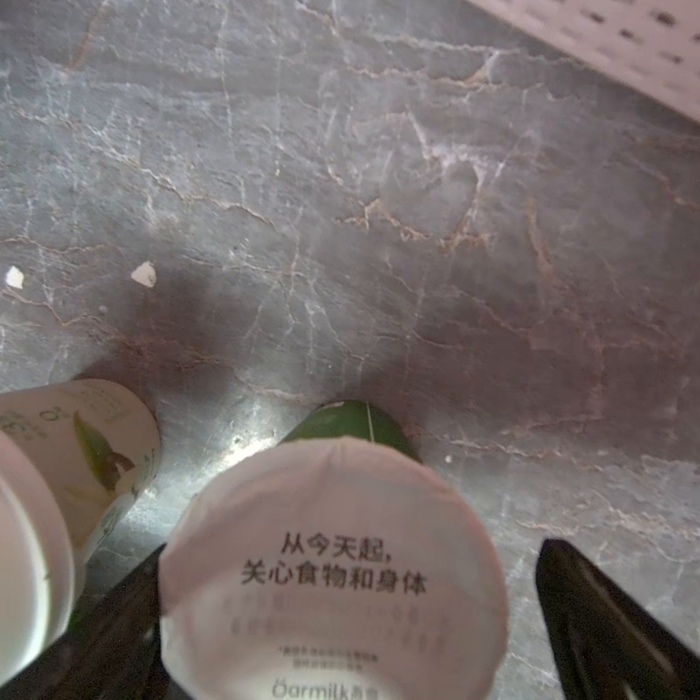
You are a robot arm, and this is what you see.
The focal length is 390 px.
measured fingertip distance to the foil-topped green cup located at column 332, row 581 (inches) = 0.7
